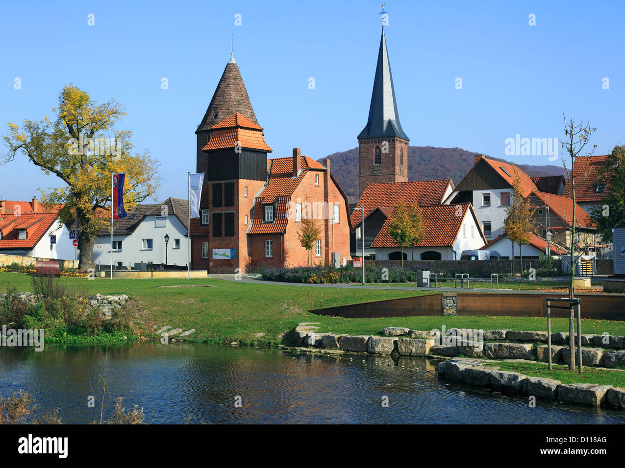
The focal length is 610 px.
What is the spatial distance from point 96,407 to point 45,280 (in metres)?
17.1

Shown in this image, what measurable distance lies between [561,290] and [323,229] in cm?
3456

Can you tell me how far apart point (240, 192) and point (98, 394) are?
145ft

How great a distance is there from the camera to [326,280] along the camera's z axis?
41.8 metres

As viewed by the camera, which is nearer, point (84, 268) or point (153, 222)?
point (84, 268)

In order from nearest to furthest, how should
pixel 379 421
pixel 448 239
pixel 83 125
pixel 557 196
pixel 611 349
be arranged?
pixel 379 421
pixel 611 349
pixel 83 125
pixel 448 239
pixel 557 196

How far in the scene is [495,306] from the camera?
77.1ft

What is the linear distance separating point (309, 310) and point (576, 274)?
28.0 metres

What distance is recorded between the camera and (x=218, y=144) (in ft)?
193

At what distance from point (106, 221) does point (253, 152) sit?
615 inches

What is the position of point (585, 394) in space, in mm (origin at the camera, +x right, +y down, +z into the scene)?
(5987, 3537, 13299)

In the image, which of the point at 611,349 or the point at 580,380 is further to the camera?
the point at 611,349

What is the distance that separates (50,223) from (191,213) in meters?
23.6

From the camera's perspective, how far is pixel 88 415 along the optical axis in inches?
512

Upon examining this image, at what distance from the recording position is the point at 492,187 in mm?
78072

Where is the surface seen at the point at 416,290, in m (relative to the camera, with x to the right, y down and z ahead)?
(5.42, 2.91, 31.42)

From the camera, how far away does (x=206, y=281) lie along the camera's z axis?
41.5 metres

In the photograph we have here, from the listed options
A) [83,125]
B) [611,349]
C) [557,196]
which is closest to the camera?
[611,349]

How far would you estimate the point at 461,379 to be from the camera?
53.7ft

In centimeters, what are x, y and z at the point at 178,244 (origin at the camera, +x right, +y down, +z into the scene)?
(-1500, 118, 6762)

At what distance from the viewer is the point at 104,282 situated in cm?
3743

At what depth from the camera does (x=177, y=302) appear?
29.2 metres

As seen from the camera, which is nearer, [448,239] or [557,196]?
[448,239]
